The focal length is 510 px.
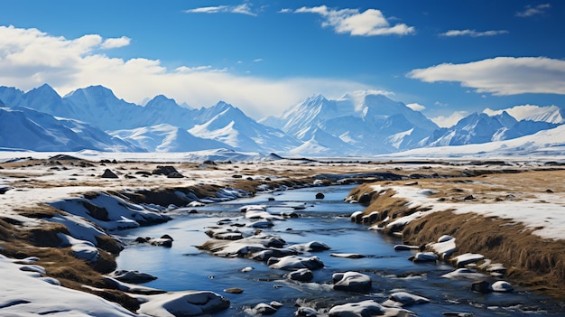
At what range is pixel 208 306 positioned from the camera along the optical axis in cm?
2473

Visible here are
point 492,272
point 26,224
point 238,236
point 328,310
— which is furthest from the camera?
point 238,236

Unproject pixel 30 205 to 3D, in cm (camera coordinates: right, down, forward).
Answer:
(-2284, 425, 4628)

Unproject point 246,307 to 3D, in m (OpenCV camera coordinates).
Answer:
(-1.77, 7.39, 25.38)

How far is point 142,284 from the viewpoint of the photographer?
29484 mm

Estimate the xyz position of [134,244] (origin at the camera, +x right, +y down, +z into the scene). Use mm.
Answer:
(-12473, 7204, 42938)

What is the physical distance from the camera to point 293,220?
5859 centimetres

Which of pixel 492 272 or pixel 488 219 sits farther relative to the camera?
pixel 488 219

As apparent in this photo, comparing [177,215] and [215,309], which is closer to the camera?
[215,309]

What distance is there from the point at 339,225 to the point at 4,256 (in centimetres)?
3448

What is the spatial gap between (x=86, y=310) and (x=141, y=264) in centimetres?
1655

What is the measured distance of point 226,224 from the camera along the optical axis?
177 ft

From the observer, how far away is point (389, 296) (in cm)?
2669

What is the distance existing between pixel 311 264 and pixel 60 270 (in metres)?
15.3

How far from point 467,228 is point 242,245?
57.0 ft

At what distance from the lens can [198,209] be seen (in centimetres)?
6969

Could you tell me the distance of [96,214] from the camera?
5159 cm

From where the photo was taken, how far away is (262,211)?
63.6m

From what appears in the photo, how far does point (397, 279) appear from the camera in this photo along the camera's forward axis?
3075cm

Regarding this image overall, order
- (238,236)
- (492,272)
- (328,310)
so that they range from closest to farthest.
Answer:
(328,310) < (492,272) < (238,236)

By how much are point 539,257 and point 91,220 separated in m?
38.5

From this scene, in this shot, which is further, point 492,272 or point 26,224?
point 26,224

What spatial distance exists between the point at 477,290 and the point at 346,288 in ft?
23.2
